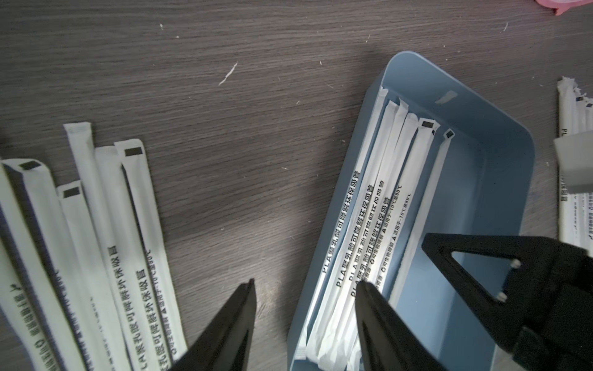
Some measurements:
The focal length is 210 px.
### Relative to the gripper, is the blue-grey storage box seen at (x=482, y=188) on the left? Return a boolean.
false

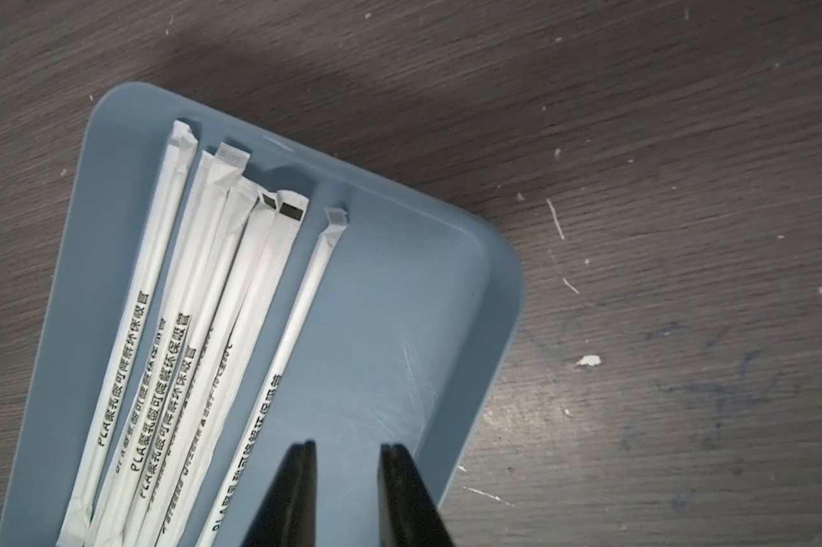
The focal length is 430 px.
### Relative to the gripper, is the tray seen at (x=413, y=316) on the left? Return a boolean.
false

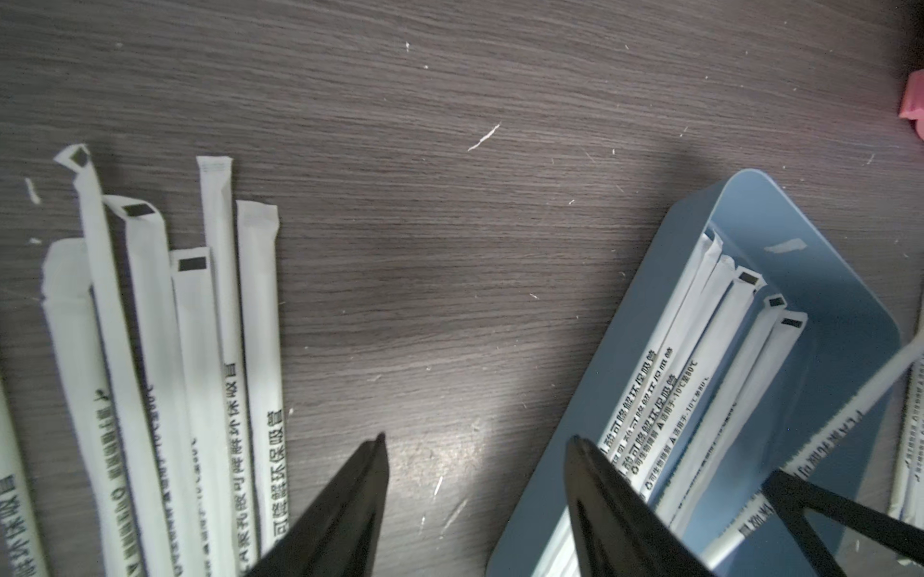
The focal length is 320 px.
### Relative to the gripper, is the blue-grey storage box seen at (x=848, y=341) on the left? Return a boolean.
false

